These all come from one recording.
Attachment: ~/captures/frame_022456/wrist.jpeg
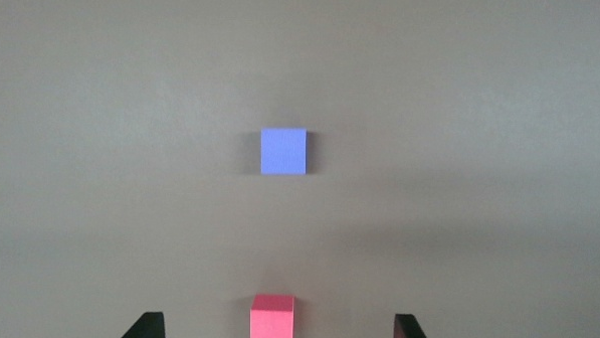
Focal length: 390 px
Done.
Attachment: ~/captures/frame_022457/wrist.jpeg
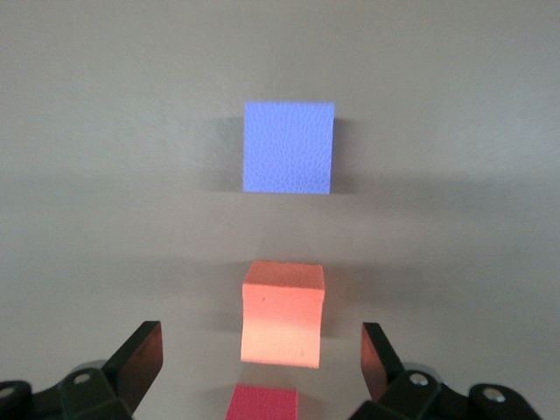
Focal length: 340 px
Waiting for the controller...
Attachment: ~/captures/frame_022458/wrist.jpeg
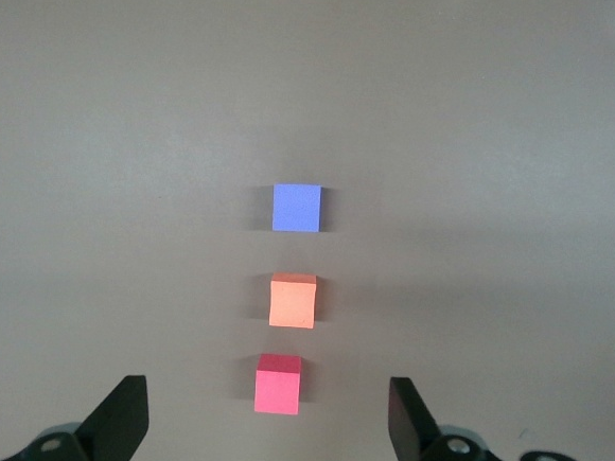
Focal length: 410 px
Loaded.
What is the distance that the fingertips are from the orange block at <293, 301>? 38.5 cm
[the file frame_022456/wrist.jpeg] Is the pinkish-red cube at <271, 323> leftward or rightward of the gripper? Left
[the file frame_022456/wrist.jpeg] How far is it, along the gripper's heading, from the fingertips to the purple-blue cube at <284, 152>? 37.0 cm
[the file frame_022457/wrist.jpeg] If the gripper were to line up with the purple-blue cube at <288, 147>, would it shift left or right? Right
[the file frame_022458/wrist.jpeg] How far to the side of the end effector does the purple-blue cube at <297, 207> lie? Right: 1.4 cm
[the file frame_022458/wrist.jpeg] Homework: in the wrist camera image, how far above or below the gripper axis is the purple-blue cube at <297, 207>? Up: 8.0 cm
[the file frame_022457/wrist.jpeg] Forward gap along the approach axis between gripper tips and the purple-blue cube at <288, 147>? 7.7 cm
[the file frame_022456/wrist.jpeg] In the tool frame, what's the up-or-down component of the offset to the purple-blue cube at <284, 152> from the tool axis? Up: 8.0 cm
